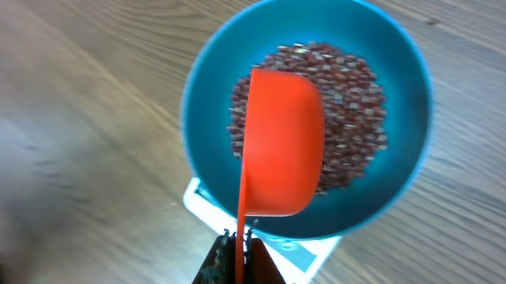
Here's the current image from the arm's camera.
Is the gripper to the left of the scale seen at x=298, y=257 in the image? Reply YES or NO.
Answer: YES
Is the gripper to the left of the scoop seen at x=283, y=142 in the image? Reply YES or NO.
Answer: YES
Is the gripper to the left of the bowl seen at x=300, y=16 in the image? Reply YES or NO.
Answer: YES
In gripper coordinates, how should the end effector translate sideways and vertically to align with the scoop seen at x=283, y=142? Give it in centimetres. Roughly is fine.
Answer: Go 1 centimetre to the right and 3 centimetres up.
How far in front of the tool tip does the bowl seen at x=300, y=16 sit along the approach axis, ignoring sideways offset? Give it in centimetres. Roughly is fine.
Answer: Still 16 centimetres.
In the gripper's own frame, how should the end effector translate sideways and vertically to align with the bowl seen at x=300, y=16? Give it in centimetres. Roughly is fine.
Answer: The sideways and vertical offset from the gripper's axis to the bowl seen at x=300, y=16 is 4 centimetres right and 7 centimetres up.
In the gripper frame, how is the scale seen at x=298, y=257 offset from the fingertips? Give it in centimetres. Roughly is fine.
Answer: Using the gripper's own axes, the move from the fingertips to the scale seen at x=298, y=257 is 5 centimetres right, 13 centimetres down and 13 centimetres forward.
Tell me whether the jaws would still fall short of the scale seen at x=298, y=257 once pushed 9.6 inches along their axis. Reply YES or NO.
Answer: NO
